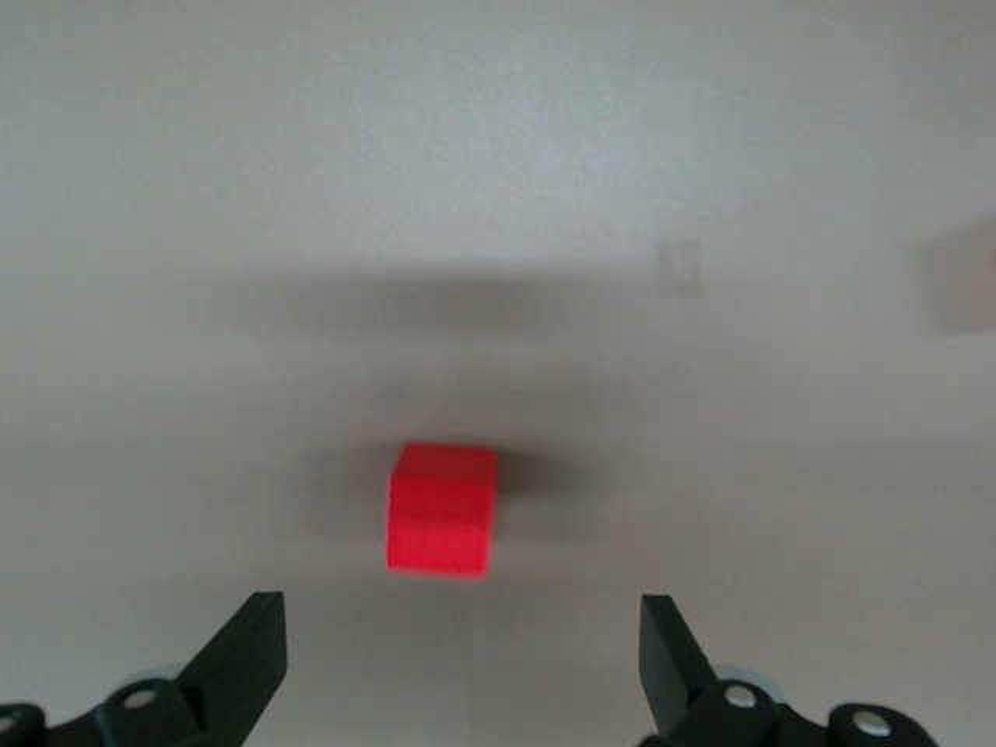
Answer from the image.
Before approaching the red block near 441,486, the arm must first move 1.8 cm left and 0.3 cm up.
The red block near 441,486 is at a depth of 28.0 cm.
